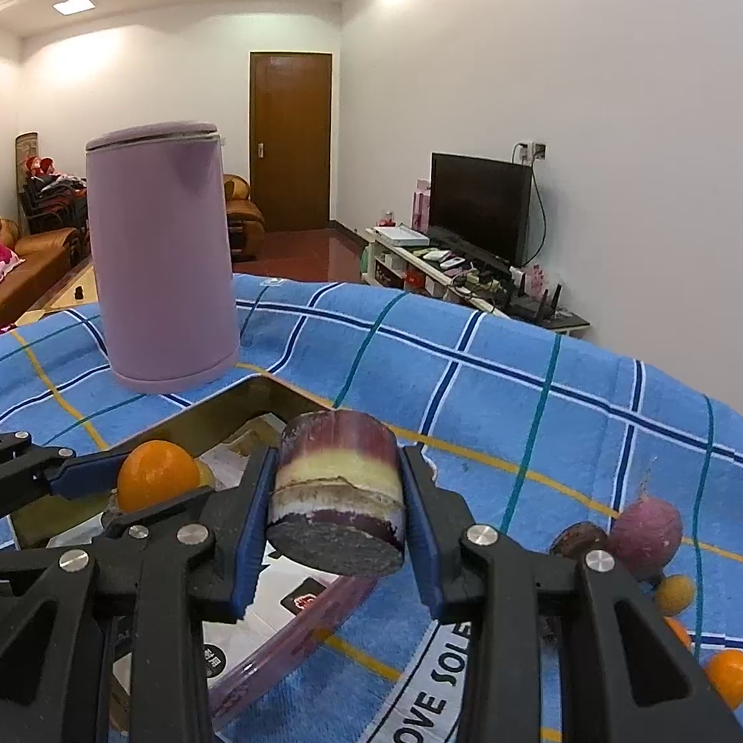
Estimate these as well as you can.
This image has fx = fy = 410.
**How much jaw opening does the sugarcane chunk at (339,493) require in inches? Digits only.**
1.3

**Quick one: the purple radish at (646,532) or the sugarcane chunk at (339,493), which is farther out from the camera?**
purple radish

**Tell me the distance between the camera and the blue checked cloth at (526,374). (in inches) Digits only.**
11.6

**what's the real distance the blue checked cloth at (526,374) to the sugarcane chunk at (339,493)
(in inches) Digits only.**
10.0

